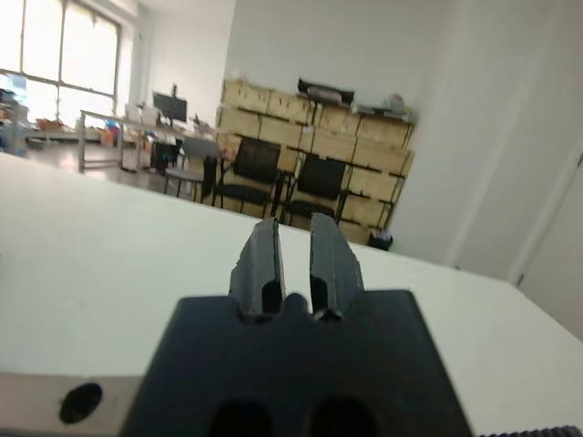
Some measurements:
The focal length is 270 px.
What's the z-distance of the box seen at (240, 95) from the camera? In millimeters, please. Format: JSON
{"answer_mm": 3294}
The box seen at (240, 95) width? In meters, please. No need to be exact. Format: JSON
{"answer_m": 0.28}
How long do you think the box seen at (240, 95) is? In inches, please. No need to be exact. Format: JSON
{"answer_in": 23}
